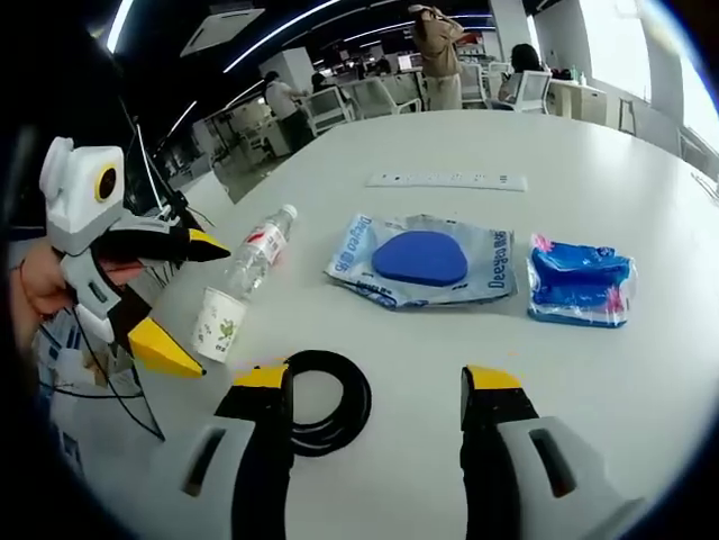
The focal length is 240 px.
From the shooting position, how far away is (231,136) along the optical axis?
153.51 inches

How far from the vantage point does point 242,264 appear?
0.30m

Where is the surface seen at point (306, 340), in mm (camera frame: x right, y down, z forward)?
(-72, 85, 243)

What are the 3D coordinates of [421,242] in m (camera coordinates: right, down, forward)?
(0.059, -0.024, 0.277)

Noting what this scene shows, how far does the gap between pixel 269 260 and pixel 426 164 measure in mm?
345

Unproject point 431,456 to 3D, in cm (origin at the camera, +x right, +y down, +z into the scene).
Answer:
(4.6, 15.0, 13.3)

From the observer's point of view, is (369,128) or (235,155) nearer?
(369,128)

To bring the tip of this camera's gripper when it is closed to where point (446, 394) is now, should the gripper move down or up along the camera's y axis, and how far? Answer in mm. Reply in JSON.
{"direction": "down", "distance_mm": 54}

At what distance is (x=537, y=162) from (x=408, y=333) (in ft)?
1.38

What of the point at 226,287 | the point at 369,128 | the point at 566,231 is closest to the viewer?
the point at 566,231

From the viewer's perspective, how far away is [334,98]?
2.25 meters

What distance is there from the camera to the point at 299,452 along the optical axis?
6.02 inches

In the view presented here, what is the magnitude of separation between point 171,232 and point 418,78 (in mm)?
3514

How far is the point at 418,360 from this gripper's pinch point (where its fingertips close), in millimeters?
81

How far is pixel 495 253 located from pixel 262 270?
313 millimetres

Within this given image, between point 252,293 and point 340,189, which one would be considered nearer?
point 252,293

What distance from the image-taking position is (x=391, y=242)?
0.955 ft

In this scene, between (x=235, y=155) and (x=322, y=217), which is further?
(x=235, y=155)

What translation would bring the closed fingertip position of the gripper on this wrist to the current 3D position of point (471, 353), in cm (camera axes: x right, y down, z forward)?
(7.6, 2.5, 5.7)

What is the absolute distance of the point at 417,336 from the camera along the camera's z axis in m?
0.21

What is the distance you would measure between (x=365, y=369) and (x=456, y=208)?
25.0 centimetres

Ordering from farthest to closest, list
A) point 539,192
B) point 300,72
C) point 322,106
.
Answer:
1. point 300,72
2. point 322,106
3. point 539,192

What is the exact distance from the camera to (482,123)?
1.861 feet

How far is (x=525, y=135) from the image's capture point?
45.4 cm

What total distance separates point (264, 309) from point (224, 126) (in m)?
5.46

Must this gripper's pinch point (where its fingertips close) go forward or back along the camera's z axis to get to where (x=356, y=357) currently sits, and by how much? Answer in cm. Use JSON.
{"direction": "forward", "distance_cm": 8.7}

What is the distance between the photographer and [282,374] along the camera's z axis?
9.1 centimetres
